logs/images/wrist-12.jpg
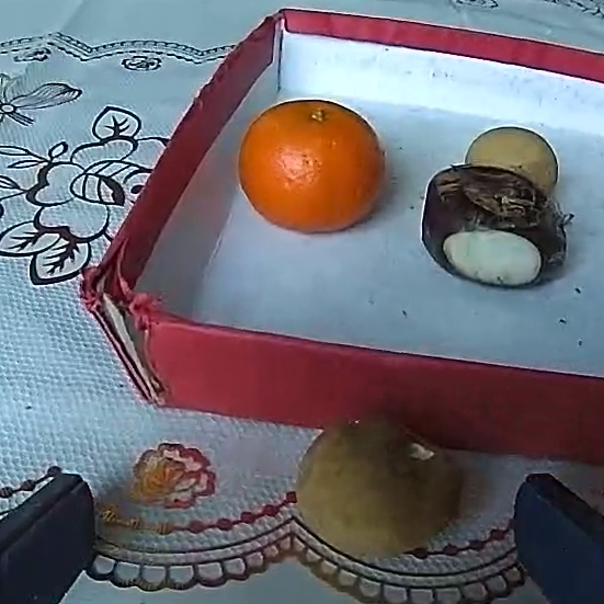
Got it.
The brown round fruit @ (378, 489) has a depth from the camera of 5.9 in.
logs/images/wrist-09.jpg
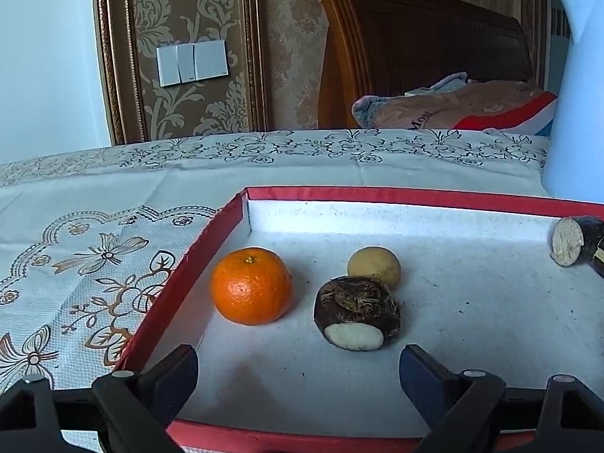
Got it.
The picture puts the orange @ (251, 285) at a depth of 7.8 in.
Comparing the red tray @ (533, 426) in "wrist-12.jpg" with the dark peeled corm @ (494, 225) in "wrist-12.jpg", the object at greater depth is the dark peeled corm.
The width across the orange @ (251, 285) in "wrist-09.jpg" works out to 1.6 in.
